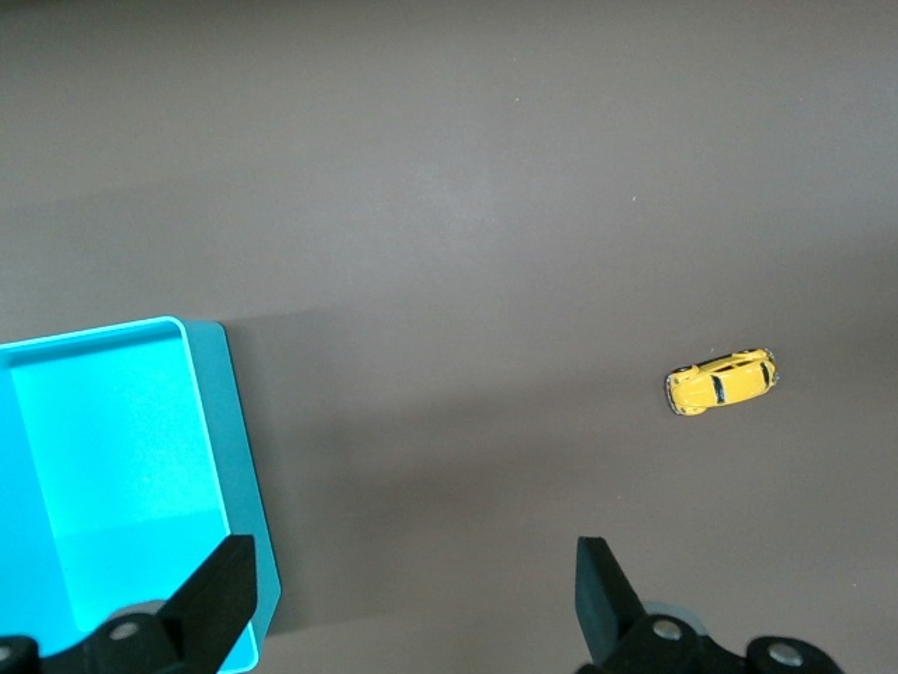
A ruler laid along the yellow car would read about 110 millimeters.
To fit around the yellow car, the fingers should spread 47 millimeters.
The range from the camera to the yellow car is 529 millimeters.
